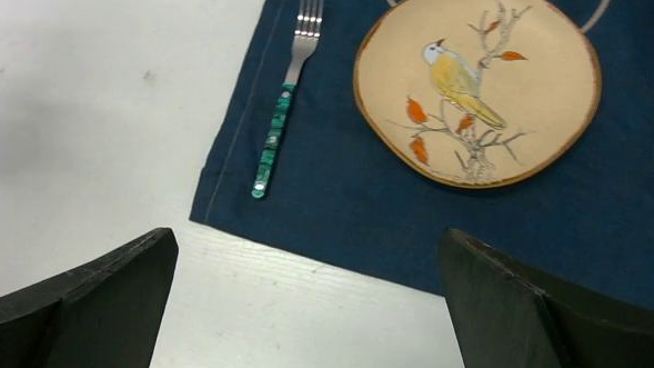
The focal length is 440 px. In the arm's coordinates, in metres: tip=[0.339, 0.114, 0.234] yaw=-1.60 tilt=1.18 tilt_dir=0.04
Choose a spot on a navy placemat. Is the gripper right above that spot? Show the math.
Navy placemat: pixel (330, 199)
Going straight down, the gripper lands at: (353, 284)
Gap right in the picture ≈ -0.017 m
Gap up in the picture ≈ 0.074 m
Picture right, in the arm's axes = (cos(yaw), sin(yaw)) = (cos(-1.60), sin(-1.60)) = (-0.029, -1.000)
Picture up, in the arm's axes = (-sin(yaw), cos(yaw)) = (1.000, -0.029)
Move = gap right × picture right + gap up × picture up = -0.017 × (-0.029, -1.000) + 0.074 × (1.000, -0.029) = (0.074, 0.015) m
Target = tip + move = (0.339, 0.114) + (0.074, 0.015) = (0.413, 0.129) m
Distance to move = √(0.074² + 0.015²) = 0.076 m
Lined up (within 0.02 m)? 0.076 ≥ 0.02, so no
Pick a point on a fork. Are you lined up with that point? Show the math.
Fork: pixel (280, 116)
Going straight down, the gripper lands at: (353, 284)
Gap right in the picture ≈ -0.063 m
Gap up in the picture ≈ 0.154 m
Picture right, in the arm's axes = (cos(yaw), sin(yaw)) = (cos(-1.60), sin(-1.60)) = (-0.029, -1.000)
Picture up, in the arm's axes = (-sin(yaw), cos(yaw)) = (1.000, -0.029)
Move = gap right × picture right + gap up × picture up = -0.063 × (-0.029, -1.000) + 0.154 × (1.000, -0.029) = (0.156, 0.059) m
Target = tip + move = (0.339, 0.114) + (0.156, 0.059) = (0.495, 0.173) m
Distance to move = √(0.156² + 0.059²) = 0.167 m
Lined up (within 0.02 m)? 0.167 ≥ 0.02, so no
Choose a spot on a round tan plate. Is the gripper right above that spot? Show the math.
Round tan plate: pixel (474, 82)
Going straight down, the gripper lands at: (353, 284)
Gap right in the picture ≈ 0.115 m
Gap up in the picture ≈ 0.172 m
Picture right, in the arm's axes = (cos(yaw), sin(yaw)) = (cos(-1.60), sin(-1.60)) = (-0.029, -1.000)
Picture up, in the arm's axes = (-sin(yaw), cos(yaw)) = (1.000, -0.029)
Move = gap right × picture right + gap up × picture up = 0.115 × (-0.029, -1.000) + 0.172 × (1.000, -0.029) = (0.169, -0.120) m
Target = tip + move = (0.339, 0.114) + (0.169, -0.120) = (0.508, -0.006) m
Distance to move = √(0.169² + (-0.120)²) = 0.207 m
Lined up (within 0.02 m)? 0.207 ≥ 0.02, so no
